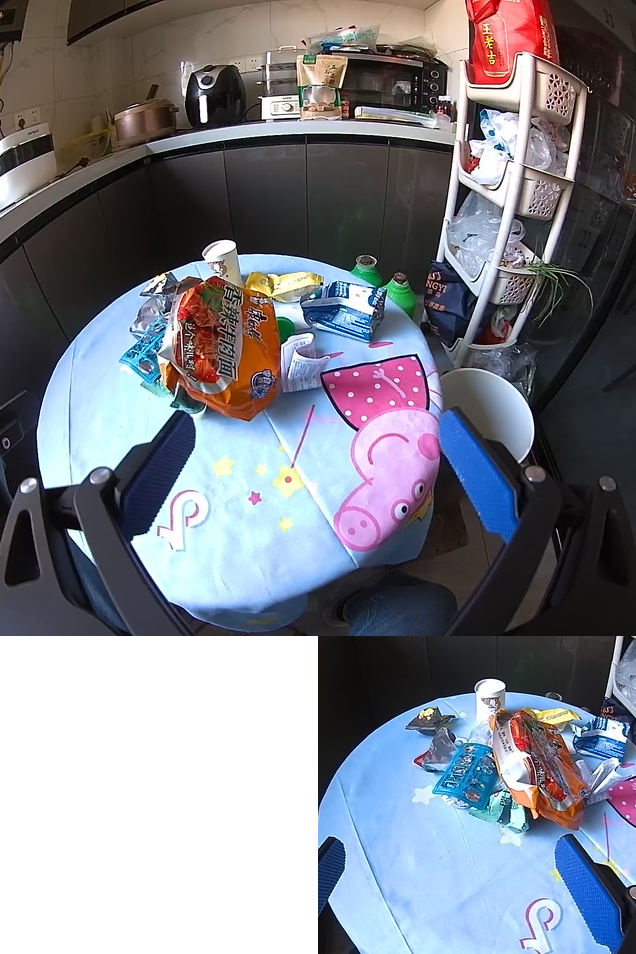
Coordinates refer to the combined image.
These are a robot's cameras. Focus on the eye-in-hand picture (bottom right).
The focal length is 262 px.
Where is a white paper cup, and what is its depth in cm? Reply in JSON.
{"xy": [490, 699], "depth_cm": 42.2}
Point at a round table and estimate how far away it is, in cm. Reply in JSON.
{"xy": [417, 887], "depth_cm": 27.3}
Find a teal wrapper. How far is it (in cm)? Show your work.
Pixel: (463, 776)
Edges: (448, 764), (495, 785)
Size in pixels = √((495 - 448)² + (785 - 764)²) = 51 px
Physical size ≈ 6.7 cm
Distance from the camera = focal length × physical size / size in pixels = 262 × 6.7 / 51 = 34.4 cm
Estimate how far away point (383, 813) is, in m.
0.355
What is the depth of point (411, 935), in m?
0.230
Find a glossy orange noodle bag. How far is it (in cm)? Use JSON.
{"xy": [540, 768], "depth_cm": 26.8}
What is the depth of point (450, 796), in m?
0.308
